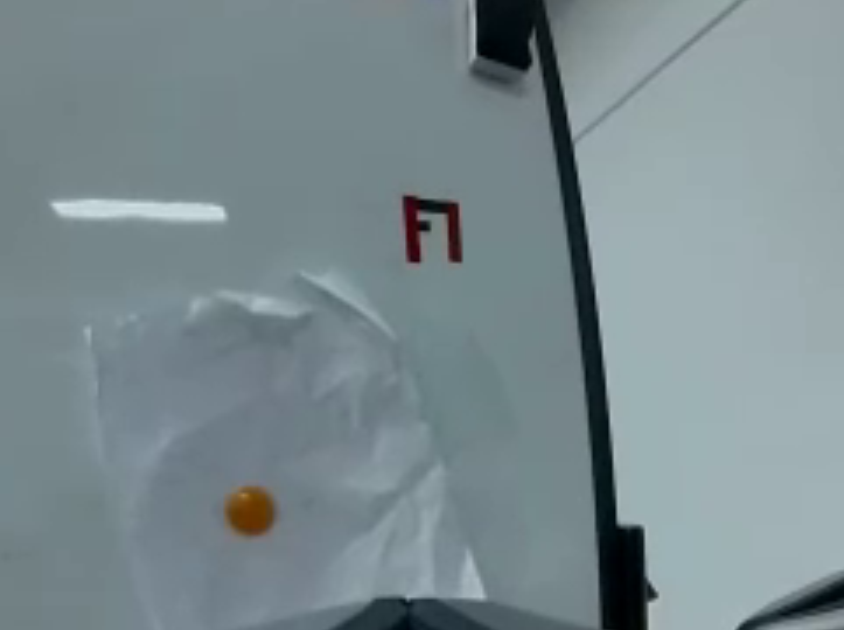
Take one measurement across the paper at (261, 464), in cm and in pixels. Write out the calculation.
Actual span ≈ 21.5 cm
Endpoints: (112, 502), (428, 423)
Apparent span = √((428 - 112)² + (502 - 423)²) = 326 px
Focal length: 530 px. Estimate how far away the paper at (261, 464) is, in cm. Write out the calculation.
Distance = focal length · actual span / apparent span = 530 · 21.5 / 326 = 35.0 cm
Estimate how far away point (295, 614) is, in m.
0.318
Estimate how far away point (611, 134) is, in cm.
145.4
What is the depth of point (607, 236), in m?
1.456
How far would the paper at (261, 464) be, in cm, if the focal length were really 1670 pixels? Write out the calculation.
Distance = focal length · actual span / apparent span = 1670 · 21.5 / 326 = 110.1 cm
